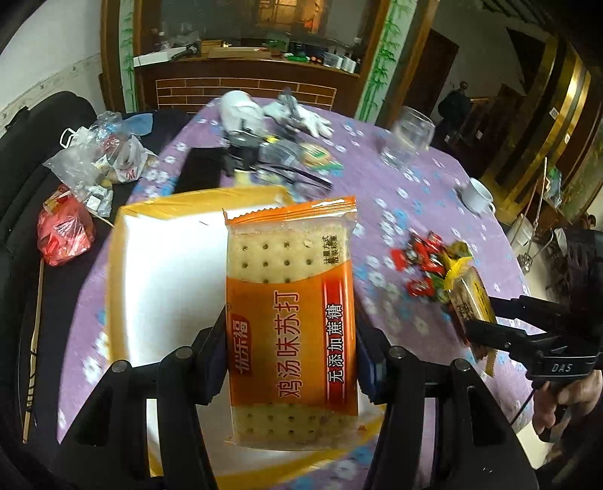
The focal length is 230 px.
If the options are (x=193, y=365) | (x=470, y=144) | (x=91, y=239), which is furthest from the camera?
(x=470, y=144)

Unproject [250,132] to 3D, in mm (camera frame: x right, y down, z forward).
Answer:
(-69, -201, 369)

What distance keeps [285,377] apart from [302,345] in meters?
0.02

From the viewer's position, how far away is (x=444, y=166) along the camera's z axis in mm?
590

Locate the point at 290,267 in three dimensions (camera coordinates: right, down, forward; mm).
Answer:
(0, 9, 97)

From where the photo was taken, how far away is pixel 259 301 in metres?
0.09

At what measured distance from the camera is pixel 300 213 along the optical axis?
0.11 m

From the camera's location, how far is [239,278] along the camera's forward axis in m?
0.10

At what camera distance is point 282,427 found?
3.08 inches

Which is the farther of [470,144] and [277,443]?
[470,144]

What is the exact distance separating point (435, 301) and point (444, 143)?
3.46 meters

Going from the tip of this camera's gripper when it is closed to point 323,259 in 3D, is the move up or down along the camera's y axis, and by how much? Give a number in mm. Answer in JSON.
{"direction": "up", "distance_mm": 30}

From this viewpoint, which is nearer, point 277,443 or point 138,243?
point 277,443

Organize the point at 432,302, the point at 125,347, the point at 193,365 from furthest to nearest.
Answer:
the point at 432,302
the point at 125,347
the point at 193,365

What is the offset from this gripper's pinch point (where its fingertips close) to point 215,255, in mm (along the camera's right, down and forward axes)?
(-90, -25, 142)

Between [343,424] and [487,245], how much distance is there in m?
0.56

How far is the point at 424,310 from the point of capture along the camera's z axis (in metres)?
0.28

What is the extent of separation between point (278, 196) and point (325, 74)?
1.01 meters

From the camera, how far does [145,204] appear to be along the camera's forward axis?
247 mm

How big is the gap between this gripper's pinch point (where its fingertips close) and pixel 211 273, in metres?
0.16

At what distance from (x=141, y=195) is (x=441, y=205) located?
60.4 centimetres

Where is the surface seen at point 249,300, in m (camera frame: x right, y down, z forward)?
(-0.017, 0.022, 0.095)

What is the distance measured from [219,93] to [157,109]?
360mm

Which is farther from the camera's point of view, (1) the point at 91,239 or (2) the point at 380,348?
(1) the point at 91,239

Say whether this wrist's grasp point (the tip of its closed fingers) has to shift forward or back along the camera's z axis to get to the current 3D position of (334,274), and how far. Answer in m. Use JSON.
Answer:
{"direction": "back", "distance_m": 0.036}

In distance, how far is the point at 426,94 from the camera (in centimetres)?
347.1

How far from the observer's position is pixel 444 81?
3.12 metres
